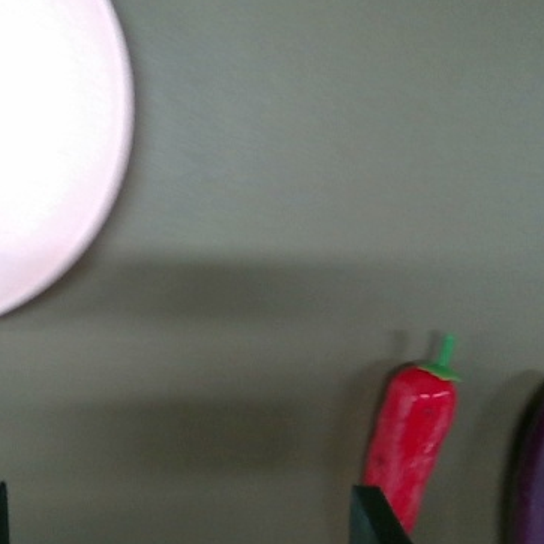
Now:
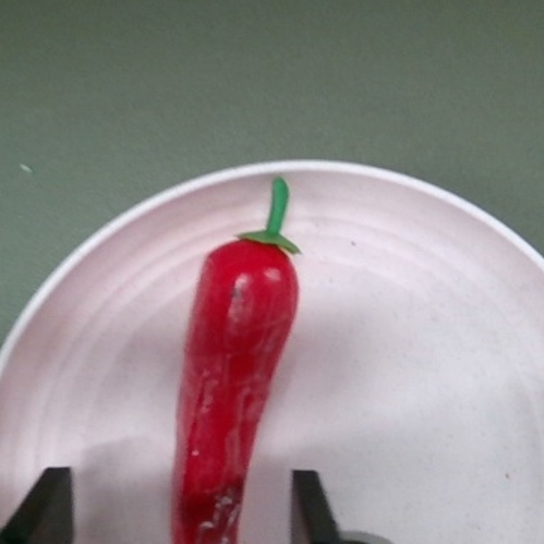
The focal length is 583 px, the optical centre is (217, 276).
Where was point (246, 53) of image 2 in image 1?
out of view
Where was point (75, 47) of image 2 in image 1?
out of view
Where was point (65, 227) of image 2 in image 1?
out of view
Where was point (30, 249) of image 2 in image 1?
out of view
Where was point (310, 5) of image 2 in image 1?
out of view
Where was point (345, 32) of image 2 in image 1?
out of view
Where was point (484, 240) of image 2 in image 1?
out of view
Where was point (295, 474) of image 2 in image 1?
on the gripper
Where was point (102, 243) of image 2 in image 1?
out of view
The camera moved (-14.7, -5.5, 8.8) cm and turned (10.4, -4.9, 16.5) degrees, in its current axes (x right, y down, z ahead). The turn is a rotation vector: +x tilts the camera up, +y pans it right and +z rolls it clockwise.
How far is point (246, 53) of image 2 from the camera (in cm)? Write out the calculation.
Match in image 1: out of view, so can't triangulate
Depth ≈ 19.9 cm
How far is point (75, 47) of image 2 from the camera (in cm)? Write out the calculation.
Match in image 1: out of view, so can't triangulate
Depth ≈ 20.0 cm
